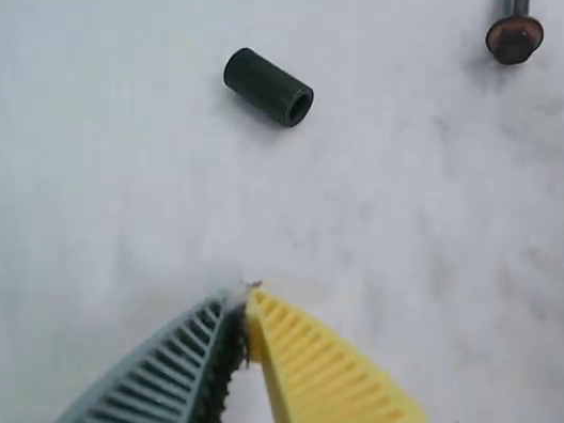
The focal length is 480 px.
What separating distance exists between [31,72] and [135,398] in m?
0.194

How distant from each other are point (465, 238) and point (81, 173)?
153 mm

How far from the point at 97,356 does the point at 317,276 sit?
0.265 feet

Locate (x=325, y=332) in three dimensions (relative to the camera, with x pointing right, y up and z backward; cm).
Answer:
(1.0, -2.7, -10.9)

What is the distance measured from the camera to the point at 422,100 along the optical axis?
20.0 cm

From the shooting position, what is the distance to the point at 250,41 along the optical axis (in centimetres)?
22.3

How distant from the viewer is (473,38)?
0.694 feet

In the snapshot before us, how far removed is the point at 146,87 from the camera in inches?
8.51

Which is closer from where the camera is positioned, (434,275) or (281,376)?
(281,376)

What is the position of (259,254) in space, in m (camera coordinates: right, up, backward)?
(-0.008, -0.016, -0.177)

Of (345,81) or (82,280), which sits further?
(345,81)

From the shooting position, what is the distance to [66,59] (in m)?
0.228

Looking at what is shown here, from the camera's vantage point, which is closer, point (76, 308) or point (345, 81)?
point (76, 308)

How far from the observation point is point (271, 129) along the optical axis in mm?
200

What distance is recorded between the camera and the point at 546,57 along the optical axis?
0.204 meters

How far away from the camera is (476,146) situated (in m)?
0.189

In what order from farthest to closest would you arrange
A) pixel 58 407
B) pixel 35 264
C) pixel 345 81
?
pixel 345 81
pixel 35 264
pixel 58 407

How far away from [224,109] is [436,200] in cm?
9.5

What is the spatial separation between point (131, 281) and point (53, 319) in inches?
1.18

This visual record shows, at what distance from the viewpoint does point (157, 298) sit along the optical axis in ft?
0.567

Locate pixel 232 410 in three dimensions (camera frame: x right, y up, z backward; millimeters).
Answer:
(-16, -63, -155)

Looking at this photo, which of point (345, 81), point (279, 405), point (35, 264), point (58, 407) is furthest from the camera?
point (345, 81)

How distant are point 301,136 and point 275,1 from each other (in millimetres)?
79
